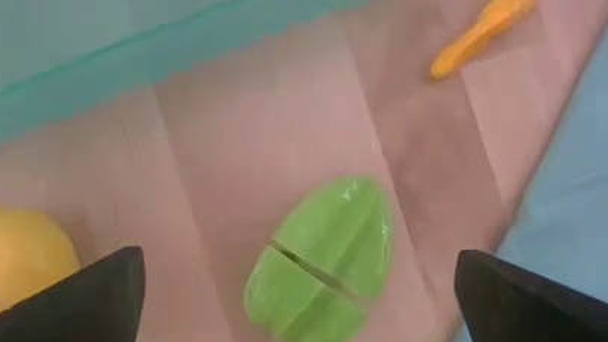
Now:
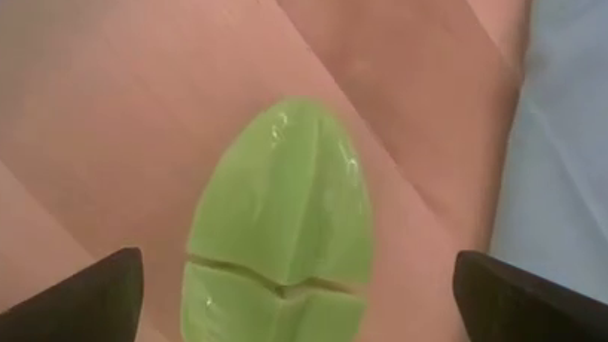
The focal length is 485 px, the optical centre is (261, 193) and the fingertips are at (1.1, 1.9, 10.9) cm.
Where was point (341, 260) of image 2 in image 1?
[359, 280]
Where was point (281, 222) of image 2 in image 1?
[334, 243]
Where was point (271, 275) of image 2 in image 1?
[320, 267]
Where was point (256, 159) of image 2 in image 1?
[332, 200]
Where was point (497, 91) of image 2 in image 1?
[493, 228]
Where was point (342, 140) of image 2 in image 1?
[385, 213]
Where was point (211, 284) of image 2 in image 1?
[277, 265]
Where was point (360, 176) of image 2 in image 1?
[388, 238]
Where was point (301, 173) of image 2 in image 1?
[354, 220]
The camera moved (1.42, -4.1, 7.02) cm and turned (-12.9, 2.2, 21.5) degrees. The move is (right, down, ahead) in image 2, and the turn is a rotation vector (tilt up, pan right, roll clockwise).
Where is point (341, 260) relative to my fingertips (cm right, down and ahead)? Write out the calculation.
Match in image 1: (359, 280)
Lens distortion: small
With the camera's turn undone = (359, 280) rotated by (12.9, -2.2, -21.5) degrees = (344, 134)
Disparity in y = 134 - 260 = -126 px
Pixels from centre = 134 - 193 = -59 px
Depth = (focal length × move down - pixels from centre × move ahead) / disparity = (485 × (-4.1) - (-59) × 7.02) / (-126) = (-1988.5 - (-414.18)) / (-126) = -1574.32 / (-126) = 12.5 cm
Right of the camera = (x - centre x) × depth / focal length = (341 - 261) × 12.5 / 485 = 2.1 cm
Down from the camera = (y - centre y) × depth / focal length = (260 - 193) × 12.5 / 485 = 1.7 cm
From the fingertips = (right, down, depth) - fingertips = (2.1, 1.7, 12.5) - (1.1, 1.9, 10.9) = (1.0, -0.2, 1.6) cm
Is that point where the fingertips would close? no
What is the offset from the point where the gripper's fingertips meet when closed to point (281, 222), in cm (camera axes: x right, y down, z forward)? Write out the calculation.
Match in image 1: (334, 243)
Lens distortion: small
With the camera's turn undone = (334, 243) rotated by (12.9, -2.2, -21.5) degrees = (309, 109)
Disparity in y = 109 - 222 = -113 px
Pixels from centre = 109 - 193 = -84 px
Depth = (focal length × move down - pixels from centre × move ahead) / disparity = (485 × (-4.1) - (-84) × 7.02) / (-113) = (-1988.5 - (-589.68)) / (-113) = -1398.82 / (-113) = 12.4 cm
Right of the camera = (x - centre x) × depth / focal length = (281 - 261) × 12.4 / 485 = 0.5 cm
Down from the camera = (y - centre y) × depth / focal length = (222 - 193) × 12.4 / 485 = 0.7 cm
From the fingertips = (right, down, depth) - fingertips = (0.5, 0.7, 12.4) - (1.1, 1.9, 10.9) = (-0.6, -1.2, 1.5) cm
Is that point where the fingertips would close? no
